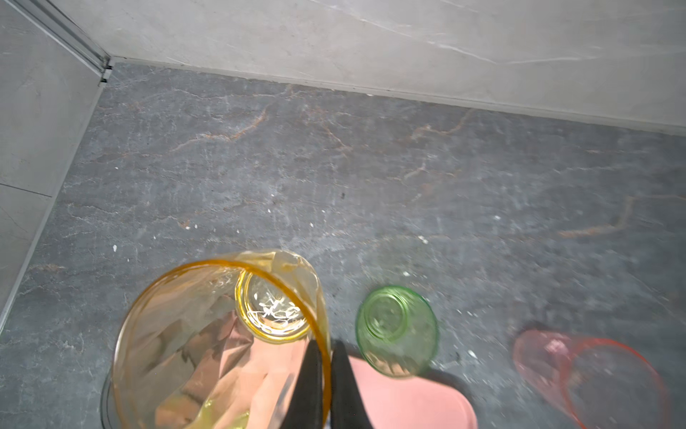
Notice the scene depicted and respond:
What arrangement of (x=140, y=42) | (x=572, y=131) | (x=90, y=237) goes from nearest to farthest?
1. (x=572, y=131)
2. (x=90, y=237)
3. (x=140, y=42)

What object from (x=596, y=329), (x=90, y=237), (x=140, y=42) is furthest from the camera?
(x=140, y=42)

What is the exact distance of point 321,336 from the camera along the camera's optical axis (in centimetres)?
8.7

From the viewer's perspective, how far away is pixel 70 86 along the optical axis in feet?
1.59

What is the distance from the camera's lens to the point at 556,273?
1.055 ft

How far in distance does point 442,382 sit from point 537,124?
0.38 metres

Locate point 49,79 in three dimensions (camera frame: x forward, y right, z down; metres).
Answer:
(0.455, -0.527, -0.241)

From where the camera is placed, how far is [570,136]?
0.36 m

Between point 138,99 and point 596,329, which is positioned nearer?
point 596,329

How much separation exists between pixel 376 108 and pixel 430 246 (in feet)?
0.74

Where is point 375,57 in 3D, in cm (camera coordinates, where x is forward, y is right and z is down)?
(36.6, 7.3, -22.6)

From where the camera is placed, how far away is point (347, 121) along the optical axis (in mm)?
400

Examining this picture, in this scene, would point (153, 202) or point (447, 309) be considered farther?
point (153, 202)

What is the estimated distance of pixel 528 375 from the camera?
0.28 m

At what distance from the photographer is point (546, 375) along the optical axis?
243 mm

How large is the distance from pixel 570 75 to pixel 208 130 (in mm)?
550

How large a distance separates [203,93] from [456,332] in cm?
55.1

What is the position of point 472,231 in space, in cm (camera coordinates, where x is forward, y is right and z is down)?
(34.4, 20.8, 2.2)

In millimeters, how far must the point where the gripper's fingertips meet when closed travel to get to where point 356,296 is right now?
258

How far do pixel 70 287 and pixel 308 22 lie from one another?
54.3 cm

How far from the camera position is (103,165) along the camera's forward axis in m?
0.44

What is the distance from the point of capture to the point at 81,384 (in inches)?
14.15

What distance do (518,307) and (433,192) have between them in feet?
0.59

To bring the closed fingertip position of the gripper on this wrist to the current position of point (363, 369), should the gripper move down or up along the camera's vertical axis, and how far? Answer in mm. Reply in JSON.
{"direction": "down", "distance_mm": 142}

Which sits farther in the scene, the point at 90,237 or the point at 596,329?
the point at 90,237

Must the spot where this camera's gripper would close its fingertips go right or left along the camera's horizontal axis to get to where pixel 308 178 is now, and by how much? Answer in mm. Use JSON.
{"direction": "left", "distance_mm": 30}

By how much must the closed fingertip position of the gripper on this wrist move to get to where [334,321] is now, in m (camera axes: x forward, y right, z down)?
(0.244, 0.010, 0.090)
